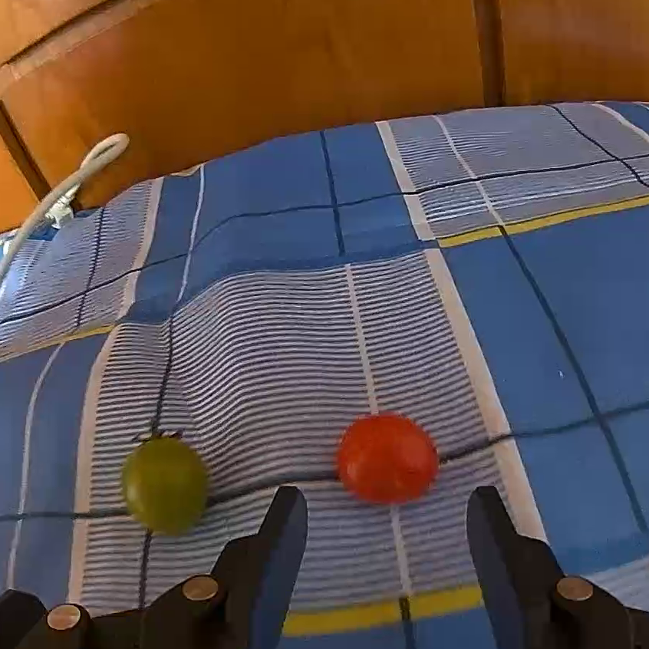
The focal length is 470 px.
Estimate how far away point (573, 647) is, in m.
0.06
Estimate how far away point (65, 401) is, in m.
0.19
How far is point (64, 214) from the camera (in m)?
0.31
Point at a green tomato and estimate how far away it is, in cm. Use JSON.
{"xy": [163, 472], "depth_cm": 13.8}
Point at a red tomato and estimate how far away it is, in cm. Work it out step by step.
Location: (385, 454)
Endpoints: (337, 458), (437, 458)
Apparent size = 437 − 337 = 100 px
Real size ≈ 3.0 cm
Depth = focal length × real size / apparent size = 470 × 3.0 / 100 = 14.1 cm
